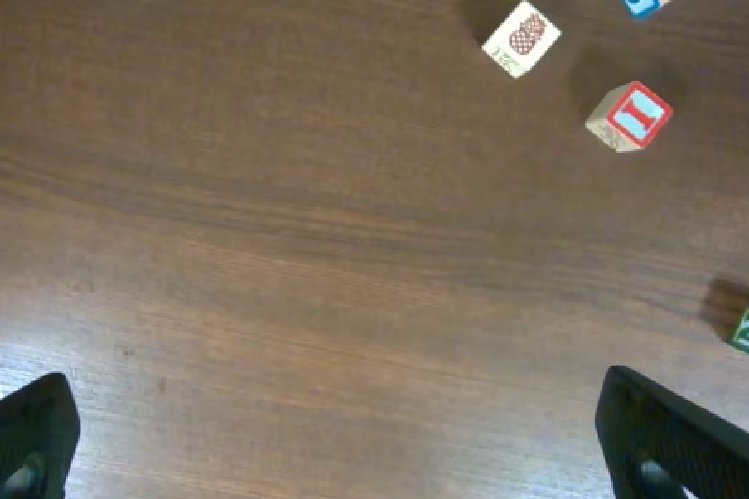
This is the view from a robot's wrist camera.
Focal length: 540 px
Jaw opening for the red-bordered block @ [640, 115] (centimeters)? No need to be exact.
3 centimetres
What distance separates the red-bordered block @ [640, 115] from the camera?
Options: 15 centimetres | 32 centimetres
32 centimetres
